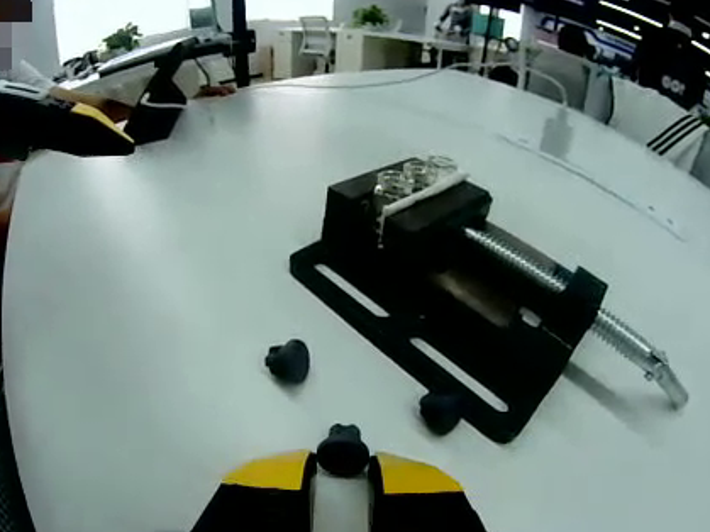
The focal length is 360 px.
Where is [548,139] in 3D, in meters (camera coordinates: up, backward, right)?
(0.171, -0.414, 0.262)

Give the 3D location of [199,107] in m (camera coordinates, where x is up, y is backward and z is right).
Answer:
(0.255, -0.492, -0.242)

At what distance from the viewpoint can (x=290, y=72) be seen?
3843 millimetres

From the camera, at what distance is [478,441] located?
13.1 cm

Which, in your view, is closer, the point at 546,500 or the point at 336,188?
the point at 546,500

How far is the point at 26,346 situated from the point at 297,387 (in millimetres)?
165

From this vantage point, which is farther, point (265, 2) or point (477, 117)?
point (265, 2)

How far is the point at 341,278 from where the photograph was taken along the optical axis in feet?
0.66

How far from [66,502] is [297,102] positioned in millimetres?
544

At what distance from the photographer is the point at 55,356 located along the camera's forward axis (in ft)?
0.46

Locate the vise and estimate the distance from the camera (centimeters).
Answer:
(487, 312), 15.4 centimeters

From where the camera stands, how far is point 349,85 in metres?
0.63

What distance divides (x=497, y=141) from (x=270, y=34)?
14.660 feet

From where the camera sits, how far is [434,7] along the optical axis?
4.00 metres

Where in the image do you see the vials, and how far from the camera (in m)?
[412,180], 0.196 m

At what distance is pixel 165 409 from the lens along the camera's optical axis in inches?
5.14

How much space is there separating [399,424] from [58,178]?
43.5 centimetres

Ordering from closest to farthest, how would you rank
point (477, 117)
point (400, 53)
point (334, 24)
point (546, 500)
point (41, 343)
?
point (546, 500) → point (41, 343) → point (477, 117) → point (400, 53) → point (334, 24)

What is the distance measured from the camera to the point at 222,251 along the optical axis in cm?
21.5
